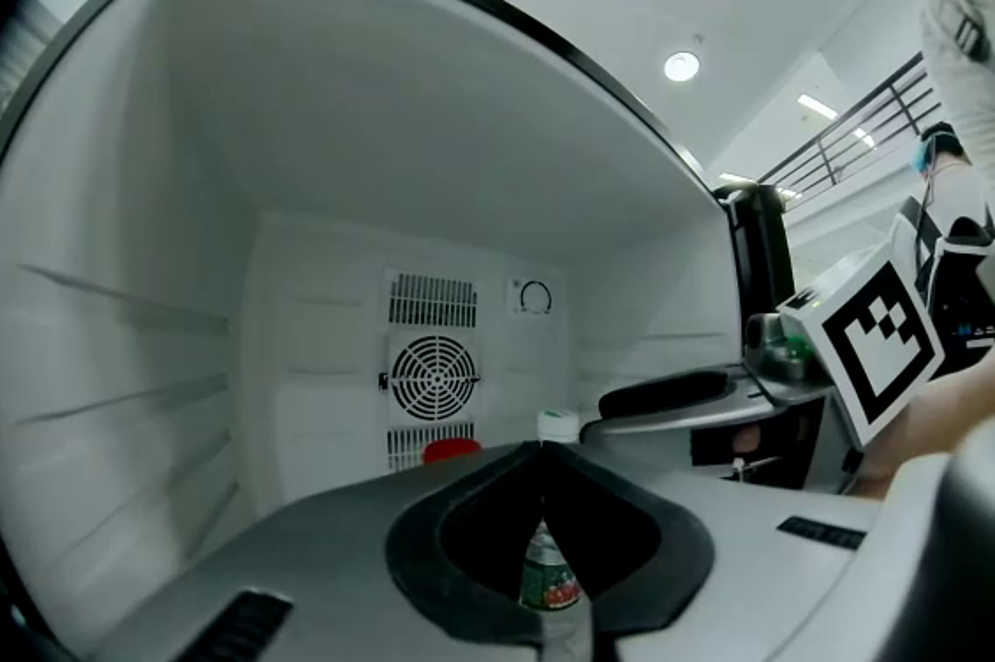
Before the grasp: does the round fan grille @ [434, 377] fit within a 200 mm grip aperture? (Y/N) Y
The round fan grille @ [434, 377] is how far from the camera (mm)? 229
